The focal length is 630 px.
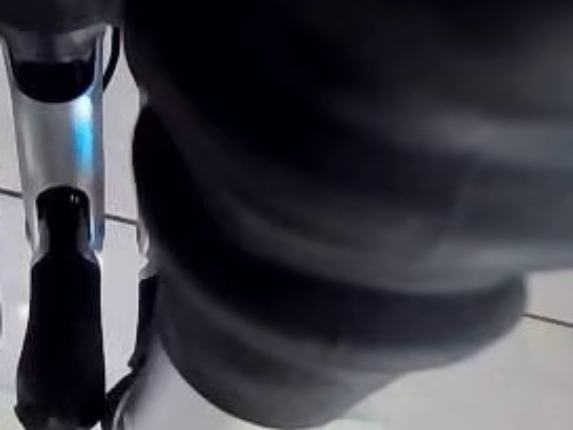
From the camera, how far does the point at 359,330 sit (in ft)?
0.312

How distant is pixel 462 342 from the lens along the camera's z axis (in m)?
0.101

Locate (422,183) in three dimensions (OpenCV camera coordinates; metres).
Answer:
(0.015, -0.003, 0.077)

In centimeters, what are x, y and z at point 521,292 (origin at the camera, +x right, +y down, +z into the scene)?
(3.3, 1.2, 10.1)

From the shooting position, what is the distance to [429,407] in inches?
35.71

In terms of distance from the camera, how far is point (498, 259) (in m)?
0.080

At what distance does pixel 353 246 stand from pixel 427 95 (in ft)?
0.075

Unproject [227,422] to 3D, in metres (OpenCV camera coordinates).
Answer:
(-0.012, 0.045, 0.135)

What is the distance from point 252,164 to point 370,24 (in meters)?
0.025

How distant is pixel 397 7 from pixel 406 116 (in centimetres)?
1.3

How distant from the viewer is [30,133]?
0.129m

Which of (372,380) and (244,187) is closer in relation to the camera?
(244,187)

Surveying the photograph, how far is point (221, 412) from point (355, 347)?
1.71 inches

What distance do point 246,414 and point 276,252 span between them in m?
0.051

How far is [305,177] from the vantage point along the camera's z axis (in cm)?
8.5

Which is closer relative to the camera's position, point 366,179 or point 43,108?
point 366,179

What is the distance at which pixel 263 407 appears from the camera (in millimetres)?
124

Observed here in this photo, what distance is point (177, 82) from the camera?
0.077 metres

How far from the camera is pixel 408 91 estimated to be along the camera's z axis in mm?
73

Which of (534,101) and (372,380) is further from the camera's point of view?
(372,380)

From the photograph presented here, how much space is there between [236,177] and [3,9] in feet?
0.120
